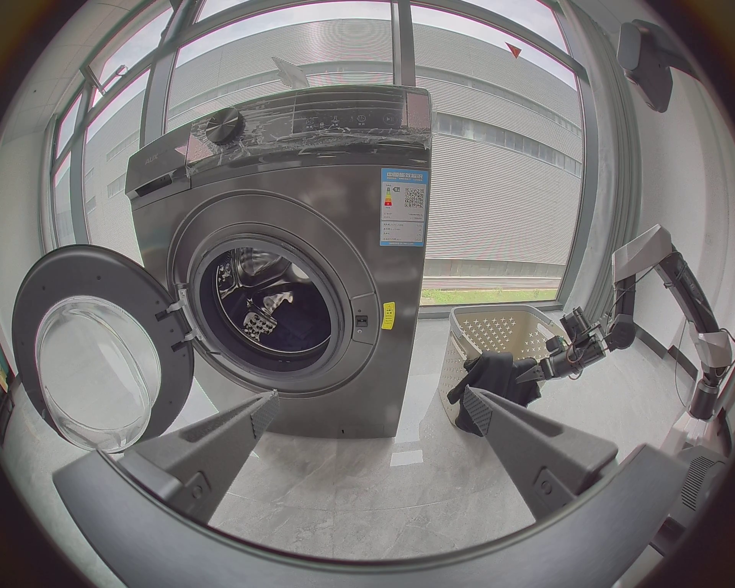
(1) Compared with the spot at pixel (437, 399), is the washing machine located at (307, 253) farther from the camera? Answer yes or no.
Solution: no
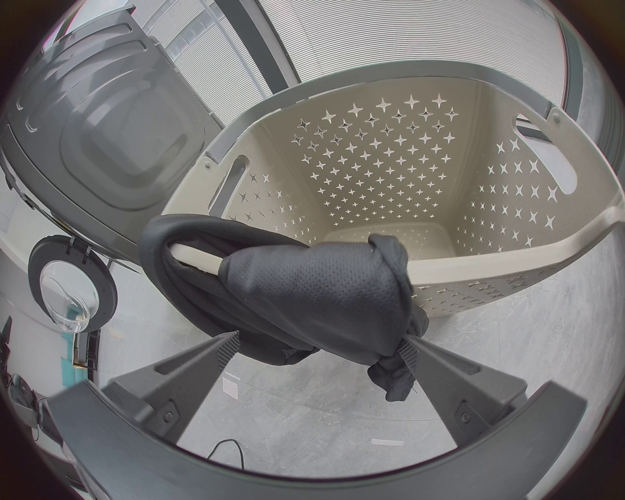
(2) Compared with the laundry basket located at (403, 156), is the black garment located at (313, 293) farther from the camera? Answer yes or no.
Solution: no
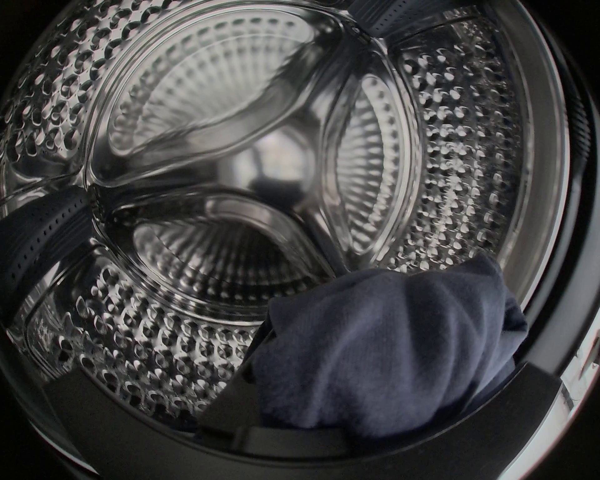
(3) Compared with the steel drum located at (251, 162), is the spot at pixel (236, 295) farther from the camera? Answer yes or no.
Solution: yes
